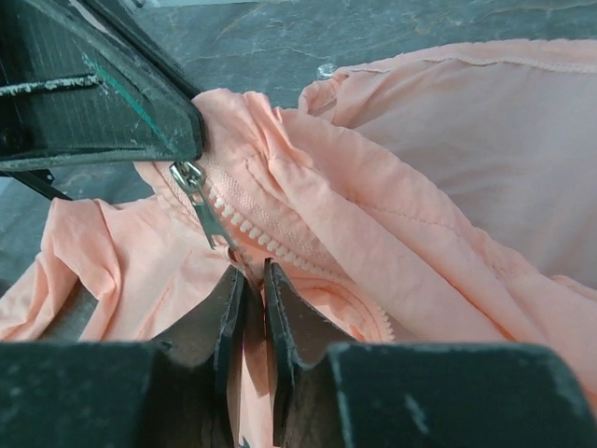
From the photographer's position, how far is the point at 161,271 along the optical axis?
33.8 centimetres

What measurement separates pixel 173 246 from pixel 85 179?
0.22 m

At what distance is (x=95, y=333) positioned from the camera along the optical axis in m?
0.32

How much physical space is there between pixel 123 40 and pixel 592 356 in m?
0.22

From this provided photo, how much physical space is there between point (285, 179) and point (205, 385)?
73 mm

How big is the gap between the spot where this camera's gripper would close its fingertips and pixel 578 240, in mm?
168

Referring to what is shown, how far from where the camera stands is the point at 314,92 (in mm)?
325

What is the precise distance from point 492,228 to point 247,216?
0.17 meters

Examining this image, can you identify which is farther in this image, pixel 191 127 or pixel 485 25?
pixel 485 25

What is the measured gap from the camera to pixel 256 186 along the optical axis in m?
0.12

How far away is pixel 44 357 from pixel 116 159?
0.316ft

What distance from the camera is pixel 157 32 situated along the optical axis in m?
0.58

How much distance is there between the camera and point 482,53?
288 millimetres

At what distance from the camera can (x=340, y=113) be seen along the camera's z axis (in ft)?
1.02

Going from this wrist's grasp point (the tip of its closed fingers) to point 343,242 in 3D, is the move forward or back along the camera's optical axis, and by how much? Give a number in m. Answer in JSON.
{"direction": "back", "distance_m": 0.023}

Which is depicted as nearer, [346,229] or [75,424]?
[75,424]

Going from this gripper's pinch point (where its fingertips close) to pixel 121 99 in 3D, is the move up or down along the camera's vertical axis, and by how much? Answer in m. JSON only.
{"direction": "up", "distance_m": 0.053}

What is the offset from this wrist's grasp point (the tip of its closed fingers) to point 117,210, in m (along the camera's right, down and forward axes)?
(-0.153, -0.030, 0.212)

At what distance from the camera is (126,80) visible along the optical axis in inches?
4.18

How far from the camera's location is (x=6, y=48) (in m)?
0.12

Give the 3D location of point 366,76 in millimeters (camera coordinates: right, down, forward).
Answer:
(52, -115, 321)

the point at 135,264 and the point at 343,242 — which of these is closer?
the point at 343,242

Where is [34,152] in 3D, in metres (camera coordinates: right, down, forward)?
(-0.089, -0.024, 0.128)

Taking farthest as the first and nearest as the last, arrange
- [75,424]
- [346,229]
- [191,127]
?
[346,229] → [191,127] → [75,424]

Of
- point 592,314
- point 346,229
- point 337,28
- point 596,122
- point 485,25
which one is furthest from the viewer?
point 337,28

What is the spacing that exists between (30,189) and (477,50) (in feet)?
1.89

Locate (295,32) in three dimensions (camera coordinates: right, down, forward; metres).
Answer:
(-0.004, -0.195, 0.412)
